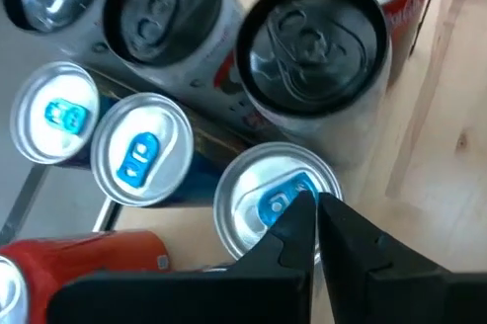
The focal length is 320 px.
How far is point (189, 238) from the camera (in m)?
0.27
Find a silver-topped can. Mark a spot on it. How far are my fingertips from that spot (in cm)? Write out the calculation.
Where the fingertips would meet: pixel (316, 205), depth ≈ 11.0 cm
Silver-topped can: pixel (161, 152), depth ≈ 14.1 cm
Forward = object depth - fingertip depth = 14.1 - 11.0 = 3.1 cm
Right of the fingertips ≈ -6.5 cm
Down from the fingertips ≈ -1.8 cm
Total distance = √(forward² + right² + down²) = √(3.1² + (-6.5)² + (-1.8)²) = 7.4 cm
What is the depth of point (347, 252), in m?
0.07
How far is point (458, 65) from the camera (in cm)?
29.1
